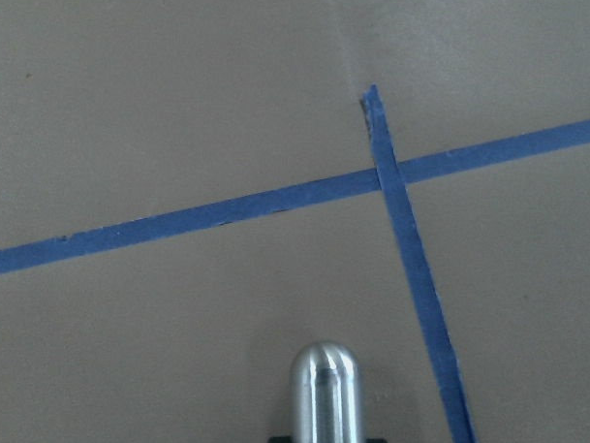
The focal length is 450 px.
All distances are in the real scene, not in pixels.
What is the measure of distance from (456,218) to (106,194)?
0.475ft

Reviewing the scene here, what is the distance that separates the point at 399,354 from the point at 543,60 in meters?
0.14

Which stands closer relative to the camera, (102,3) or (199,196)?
(199,196)

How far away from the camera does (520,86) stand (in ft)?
0.64

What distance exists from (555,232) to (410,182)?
6.1 cm

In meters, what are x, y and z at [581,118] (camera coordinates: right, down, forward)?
(0.123, -0.044, 0.192)

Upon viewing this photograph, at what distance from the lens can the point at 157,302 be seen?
0.18 m

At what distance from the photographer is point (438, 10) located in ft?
0.68

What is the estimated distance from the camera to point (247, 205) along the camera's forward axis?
0.19 m

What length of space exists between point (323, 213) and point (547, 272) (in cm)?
9.1

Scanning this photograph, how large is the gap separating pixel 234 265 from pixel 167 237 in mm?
30

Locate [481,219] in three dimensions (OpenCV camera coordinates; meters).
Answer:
(0.076, -0.001, 0.182)

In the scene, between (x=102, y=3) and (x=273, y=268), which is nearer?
(x=273, y=268)

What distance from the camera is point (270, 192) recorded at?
187mm

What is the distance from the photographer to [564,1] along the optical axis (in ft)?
0.68

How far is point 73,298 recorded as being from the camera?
0.18 meters

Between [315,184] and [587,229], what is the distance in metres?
0.11

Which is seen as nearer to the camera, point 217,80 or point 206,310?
point 206,310

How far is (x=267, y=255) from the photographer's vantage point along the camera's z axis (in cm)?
18.1

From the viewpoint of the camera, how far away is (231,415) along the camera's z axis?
0.17m

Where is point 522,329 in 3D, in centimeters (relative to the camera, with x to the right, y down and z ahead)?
(8.7, 4.1, 17.2)
